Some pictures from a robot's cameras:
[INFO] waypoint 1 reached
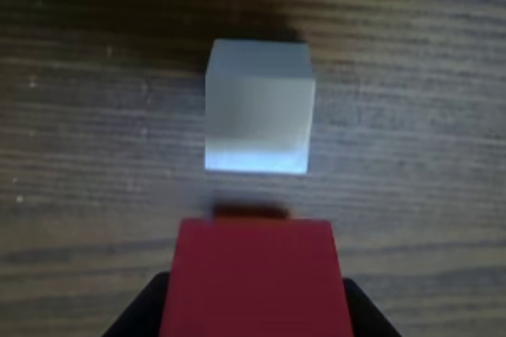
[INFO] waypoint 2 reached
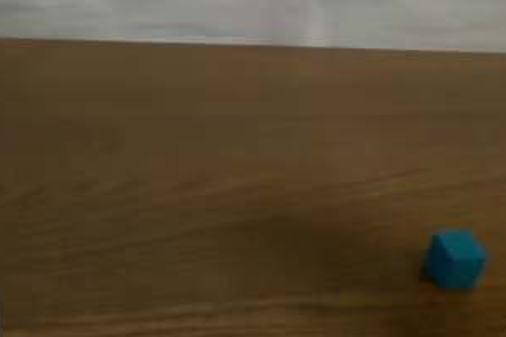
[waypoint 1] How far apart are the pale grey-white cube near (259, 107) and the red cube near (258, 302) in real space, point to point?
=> 0.055 m
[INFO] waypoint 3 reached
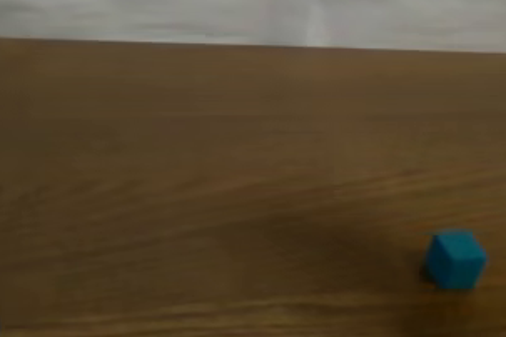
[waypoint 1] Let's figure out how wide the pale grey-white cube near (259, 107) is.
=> 0.025 m
